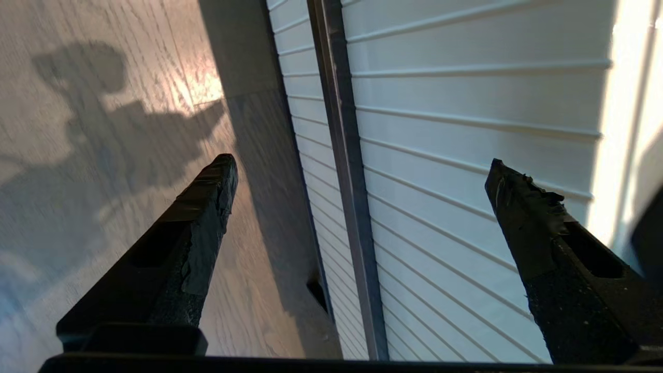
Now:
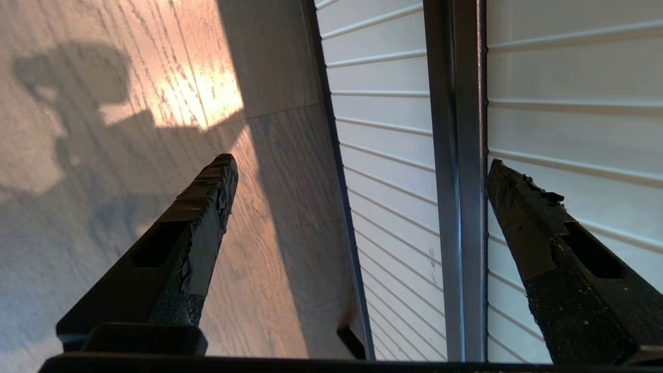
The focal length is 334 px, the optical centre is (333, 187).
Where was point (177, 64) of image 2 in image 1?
[167, 53]
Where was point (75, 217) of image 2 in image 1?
[87, 173]
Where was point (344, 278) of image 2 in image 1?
[312, 238]
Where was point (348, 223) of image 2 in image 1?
[302, 180]
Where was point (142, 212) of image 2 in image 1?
[139, 172]
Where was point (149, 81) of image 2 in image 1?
[145, 66]
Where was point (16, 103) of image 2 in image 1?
[43, 82]
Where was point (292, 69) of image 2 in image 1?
[263, 58]
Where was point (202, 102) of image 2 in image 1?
[187, 84]
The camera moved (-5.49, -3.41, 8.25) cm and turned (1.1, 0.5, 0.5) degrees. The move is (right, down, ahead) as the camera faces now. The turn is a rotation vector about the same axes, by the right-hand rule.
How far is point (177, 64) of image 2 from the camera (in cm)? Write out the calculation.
Match in image 1: (167, 53)
Lens distortion: small
Corrected for the turn = (167, 53) rotated by (-1.1, -0.5, -0.5) degrees = (163, 61)
Parallax in x = 163 - 177 = -14 px
Pixels from centre = 163 - 333 = -170 px
Depth = (focal length * move right - pixels from centre * move ahead) / parallax = (334 * (-5.49) - (-170) * 8.25) / (-14) = (-1833.66 - (-1402.5)) / (-14) = -431.16 / (-14) = 30.8 cm
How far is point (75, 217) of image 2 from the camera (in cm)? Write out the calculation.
Match in image 1: (87, 173)
Lens distortion: small
Corrected for the turn = (87, 173) rotated by (-1.1, -0.5, -0.5) degrees = (83, 182)
Parallax in y = 182 - 217 = -35 px
Pixels from centre = 182 - 187 = -5 px
Depth = (focal length * move down - pixels from centre * move ahead) / parallax = (334 * (-3.41) - (-5) * 8.25) / (-35) = (-1138.94 - (-41.25)) / (-35) = -1097.69 / (-35) = 31.4 cm
